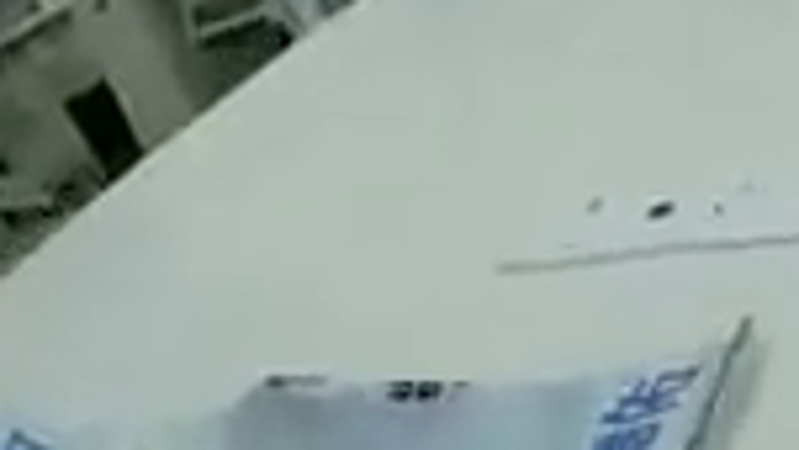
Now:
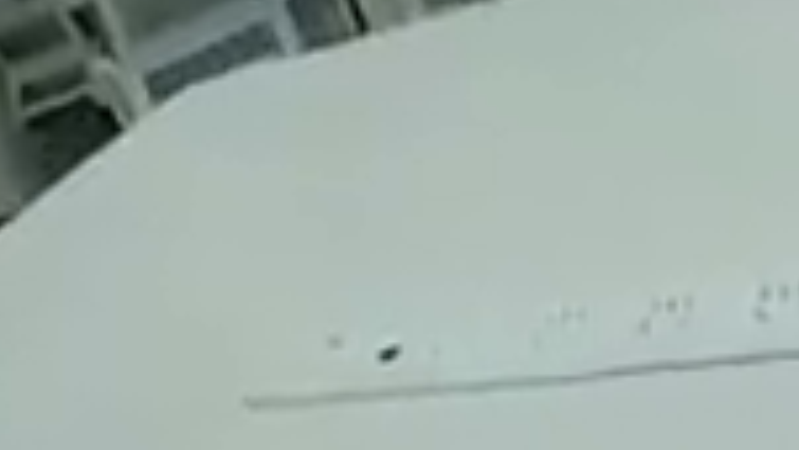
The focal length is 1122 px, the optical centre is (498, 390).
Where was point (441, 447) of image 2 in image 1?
[733, 303]
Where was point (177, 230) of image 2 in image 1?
[391, 108]
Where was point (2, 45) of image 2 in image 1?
out of view
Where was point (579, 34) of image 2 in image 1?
out of view
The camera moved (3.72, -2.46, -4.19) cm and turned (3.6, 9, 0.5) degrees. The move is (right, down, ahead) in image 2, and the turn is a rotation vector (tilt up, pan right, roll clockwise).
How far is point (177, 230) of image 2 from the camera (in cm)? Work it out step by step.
Same point in image 1: (391, 108)
Lens distortion: too large to triangulate
Depth ≈ 68.9 cm
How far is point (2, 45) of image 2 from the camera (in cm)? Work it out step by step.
Same point in image 1: out of view, so can't triangulate
Depth ≈ 380.5 cm
